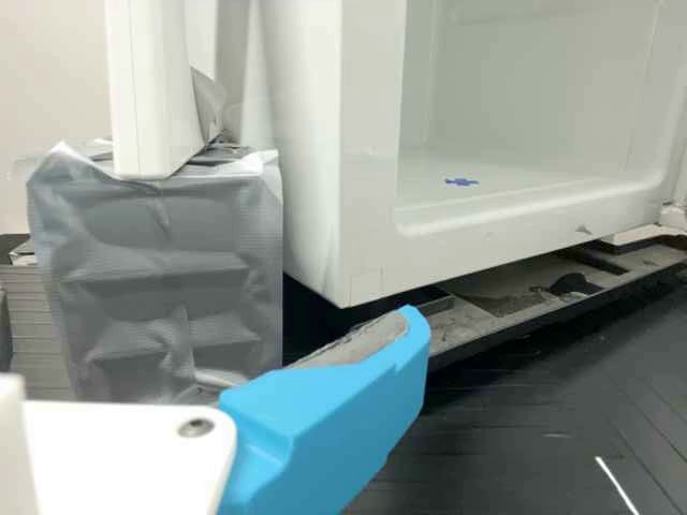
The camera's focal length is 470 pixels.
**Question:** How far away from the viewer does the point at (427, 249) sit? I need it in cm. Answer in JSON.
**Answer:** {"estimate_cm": 25.2}

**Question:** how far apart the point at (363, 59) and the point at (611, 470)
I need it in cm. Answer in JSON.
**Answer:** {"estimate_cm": 20.0}

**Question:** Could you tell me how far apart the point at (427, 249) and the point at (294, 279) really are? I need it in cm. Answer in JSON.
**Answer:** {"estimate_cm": 7.5}

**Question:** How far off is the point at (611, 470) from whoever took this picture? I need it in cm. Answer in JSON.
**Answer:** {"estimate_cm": 19.6}

